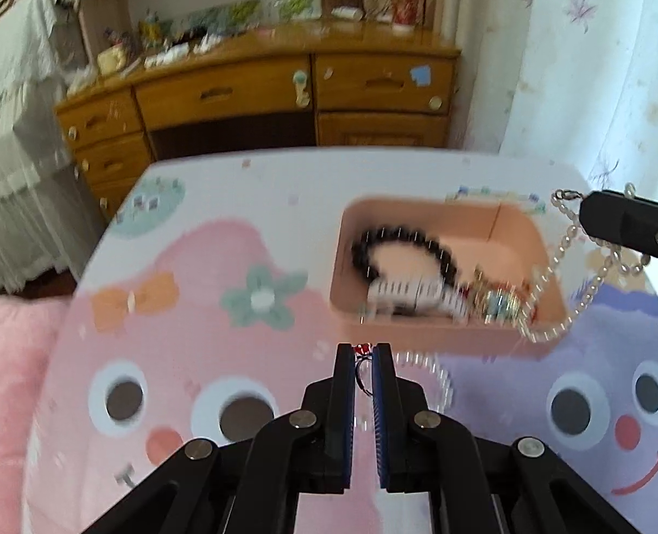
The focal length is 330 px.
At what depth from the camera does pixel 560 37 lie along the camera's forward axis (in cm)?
30.1

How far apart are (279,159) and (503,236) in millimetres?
291

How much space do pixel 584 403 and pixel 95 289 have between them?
0.479m

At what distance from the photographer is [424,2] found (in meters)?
0.805

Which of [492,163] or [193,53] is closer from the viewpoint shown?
[492,163]

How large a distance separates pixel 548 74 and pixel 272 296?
48.0 centimetres

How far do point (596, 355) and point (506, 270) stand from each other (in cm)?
12.0

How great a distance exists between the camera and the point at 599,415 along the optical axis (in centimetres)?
18.2

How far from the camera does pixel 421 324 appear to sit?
207 mm

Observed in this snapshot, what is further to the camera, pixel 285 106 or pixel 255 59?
pixel 285 106

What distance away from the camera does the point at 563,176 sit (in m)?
0.389

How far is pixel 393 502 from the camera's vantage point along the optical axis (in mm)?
171

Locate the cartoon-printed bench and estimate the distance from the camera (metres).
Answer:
(185, 293), 0.291 metres

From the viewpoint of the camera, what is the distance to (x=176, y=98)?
0.731m

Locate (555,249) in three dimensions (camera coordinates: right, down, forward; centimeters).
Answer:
(23.9, -1.9, 29.7)

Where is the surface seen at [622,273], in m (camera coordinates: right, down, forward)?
(0.328, 0.006, 0.269)

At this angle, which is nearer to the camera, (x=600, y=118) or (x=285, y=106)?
(x=600, y=118)

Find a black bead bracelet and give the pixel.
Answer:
(404,236)

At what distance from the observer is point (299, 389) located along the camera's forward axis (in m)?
0.229

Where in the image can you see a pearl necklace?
(570, 277)
